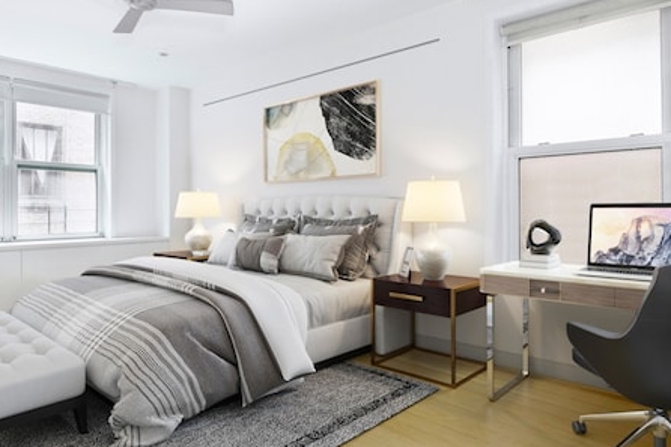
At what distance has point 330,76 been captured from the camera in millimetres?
4244

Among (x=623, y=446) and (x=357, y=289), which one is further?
(x=357, y=289)

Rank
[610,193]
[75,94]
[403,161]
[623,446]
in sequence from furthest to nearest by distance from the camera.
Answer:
[75,94]
[403,161]
[610,193]
[623,446]

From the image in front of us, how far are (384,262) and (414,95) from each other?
131cm

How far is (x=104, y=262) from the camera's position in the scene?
5.10m

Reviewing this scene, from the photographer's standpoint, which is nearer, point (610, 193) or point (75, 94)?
point (610, 193)

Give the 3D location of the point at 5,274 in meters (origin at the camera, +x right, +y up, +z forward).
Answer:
(-3.13, -0.48, 4.35)

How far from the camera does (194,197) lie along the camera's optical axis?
197 inches

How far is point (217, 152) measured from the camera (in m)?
5.39

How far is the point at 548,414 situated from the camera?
2618mm

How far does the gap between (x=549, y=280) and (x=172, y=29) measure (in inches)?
135

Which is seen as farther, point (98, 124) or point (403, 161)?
point (98, 124)

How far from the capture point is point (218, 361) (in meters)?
2.40

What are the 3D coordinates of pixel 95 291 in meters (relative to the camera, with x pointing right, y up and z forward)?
(-1.49, -0.42, 2.89)

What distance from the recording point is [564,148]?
10.3ft

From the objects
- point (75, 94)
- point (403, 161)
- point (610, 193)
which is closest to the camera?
point (610, 193)

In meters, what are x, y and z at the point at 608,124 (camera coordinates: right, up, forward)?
(1.66, 0.61, 3.02)

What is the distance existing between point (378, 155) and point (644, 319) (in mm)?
2362

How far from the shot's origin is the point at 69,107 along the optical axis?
509 cm

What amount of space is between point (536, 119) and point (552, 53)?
0.44 metres

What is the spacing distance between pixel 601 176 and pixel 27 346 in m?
3.34

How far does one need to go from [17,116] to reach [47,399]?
391 cm

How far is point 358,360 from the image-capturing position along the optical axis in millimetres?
3407
